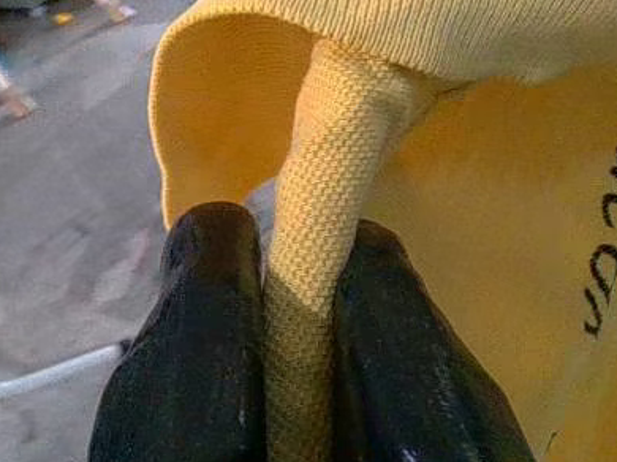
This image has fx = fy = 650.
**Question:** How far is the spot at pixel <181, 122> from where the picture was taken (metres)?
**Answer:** Approx. 0.104m.

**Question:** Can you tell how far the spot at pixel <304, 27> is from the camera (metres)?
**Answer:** Approx. 0.080m.

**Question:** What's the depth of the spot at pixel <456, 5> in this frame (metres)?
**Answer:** Approx. 0.079m.

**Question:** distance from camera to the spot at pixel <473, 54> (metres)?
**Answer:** Approx. 0.084m.

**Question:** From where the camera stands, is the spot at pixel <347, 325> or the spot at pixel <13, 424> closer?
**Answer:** The spot at pixel <347, 325>.

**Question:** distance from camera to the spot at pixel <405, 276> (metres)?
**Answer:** Approx. 0.075m.

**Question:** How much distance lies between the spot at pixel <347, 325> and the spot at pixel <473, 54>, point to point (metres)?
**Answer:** Approx. 0.040m.

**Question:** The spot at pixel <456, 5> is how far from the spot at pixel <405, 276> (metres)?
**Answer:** Approx. 0.034m.

